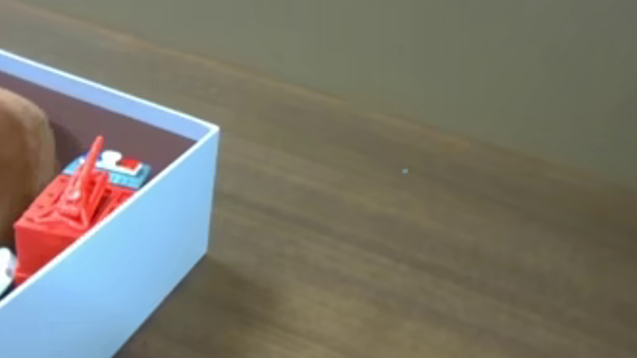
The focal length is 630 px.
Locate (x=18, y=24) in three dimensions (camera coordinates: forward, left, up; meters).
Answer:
(0.648, 0.303, 0.156)

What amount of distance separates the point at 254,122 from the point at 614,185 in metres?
0.352

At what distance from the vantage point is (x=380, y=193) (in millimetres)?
504

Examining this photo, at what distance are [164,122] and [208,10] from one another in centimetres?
32.6

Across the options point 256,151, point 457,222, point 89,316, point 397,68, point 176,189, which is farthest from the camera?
point 397,68

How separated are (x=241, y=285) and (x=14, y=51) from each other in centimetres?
36.8

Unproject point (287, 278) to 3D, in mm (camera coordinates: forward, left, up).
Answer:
(395, 19, -63)

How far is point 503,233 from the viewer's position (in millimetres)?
485

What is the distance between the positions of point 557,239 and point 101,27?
507 mm

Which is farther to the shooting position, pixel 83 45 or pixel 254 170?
pixel 83 45

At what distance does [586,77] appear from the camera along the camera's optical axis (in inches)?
22.35

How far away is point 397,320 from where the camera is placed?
380mm

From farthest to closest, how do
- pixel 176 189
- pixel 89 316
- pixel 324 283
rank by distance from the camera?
1. pixel 324 283
2. pixel 176 189
3. pixel 89 316

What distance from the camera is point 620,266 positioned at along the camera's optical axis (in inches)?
18.85

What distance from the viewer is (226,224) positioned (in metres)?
0.430

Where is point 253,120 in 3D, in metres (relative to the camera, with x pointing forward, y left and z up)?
(0.566, 0.058, 0.052)

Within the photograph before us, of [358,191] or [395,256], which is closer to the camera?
[395,256]

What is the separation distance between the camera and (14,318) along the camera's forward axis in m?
0.227

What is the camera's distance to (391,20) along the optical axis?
60.0 cm

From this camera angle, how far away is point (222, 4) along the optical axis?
64.6 centimetres

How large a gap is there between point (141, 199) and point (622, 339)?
32.2cm

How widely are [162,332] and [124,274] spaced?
5.6 centimetres

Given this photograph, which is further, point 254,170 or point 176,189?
point 254,170
